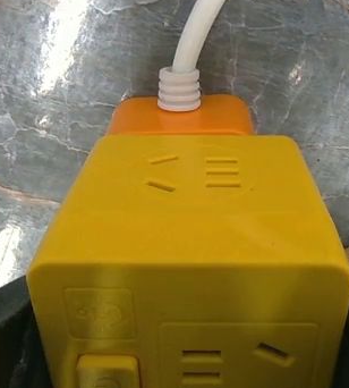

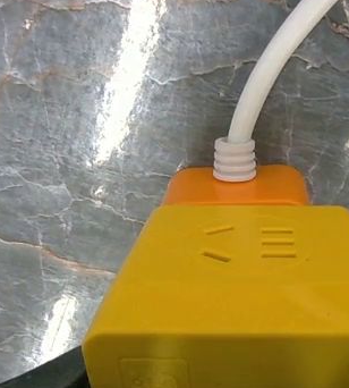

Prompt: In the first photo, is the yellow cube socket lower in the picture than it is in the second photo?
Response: No.

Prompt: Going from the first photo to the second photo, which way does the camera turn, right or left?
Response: Left.

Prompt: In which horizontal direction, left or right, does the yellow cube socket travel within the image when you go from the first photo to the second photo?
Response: Right.

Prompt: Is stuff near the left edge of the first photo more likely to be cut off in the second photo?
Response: No.

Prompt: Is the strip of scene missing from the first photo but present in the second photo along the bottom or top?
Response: Top.

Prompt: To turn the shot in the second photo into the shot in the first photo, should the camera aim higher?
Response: No.

